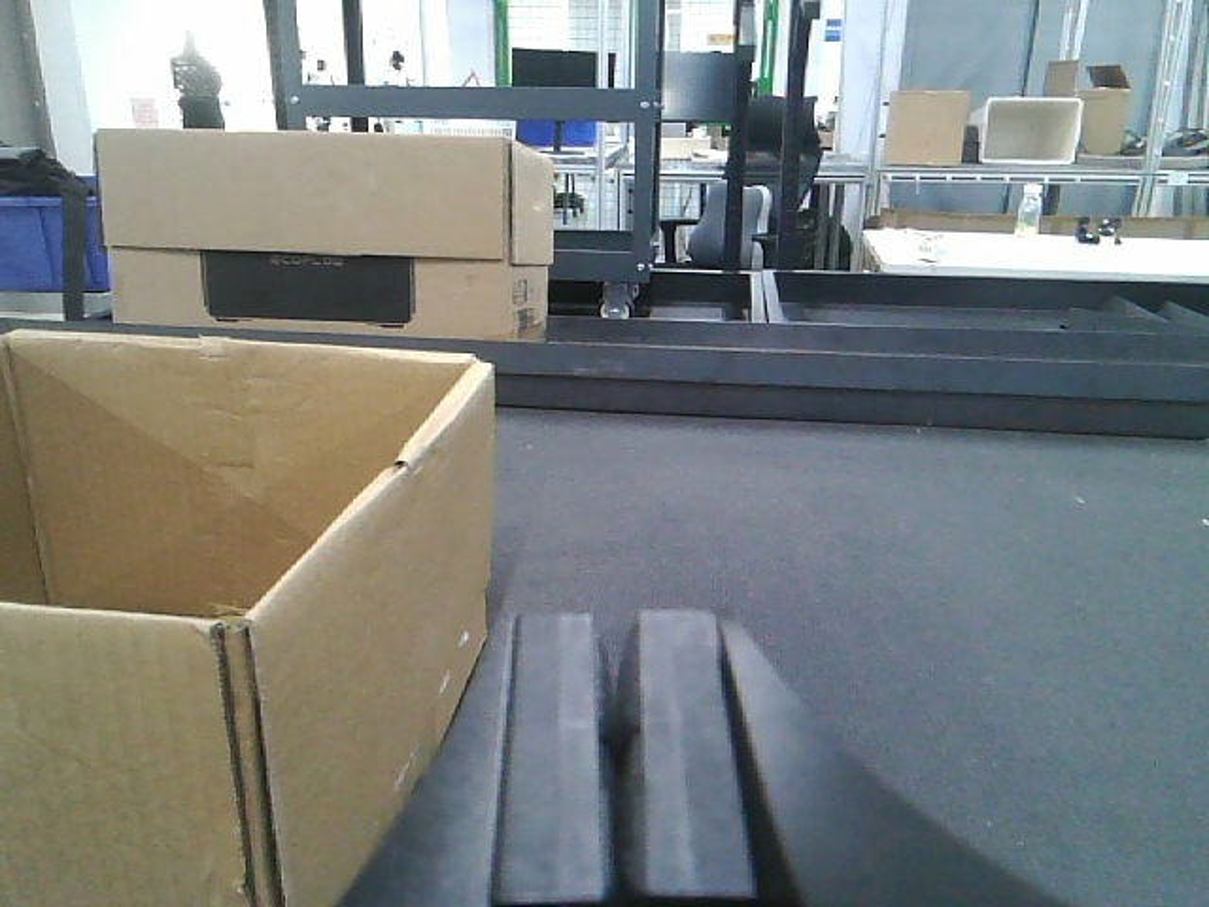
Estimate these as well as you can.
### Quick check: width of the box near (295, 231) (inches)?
8.6 in.

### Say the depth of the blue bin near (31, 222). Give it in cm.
154.5 cm.

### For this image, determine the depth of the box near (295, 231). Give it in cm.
104.5 cm.

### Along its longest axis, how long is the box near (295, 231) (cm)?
50.7 cm.

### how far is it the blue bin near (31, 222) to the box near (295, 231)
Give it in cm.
78.4 cm.

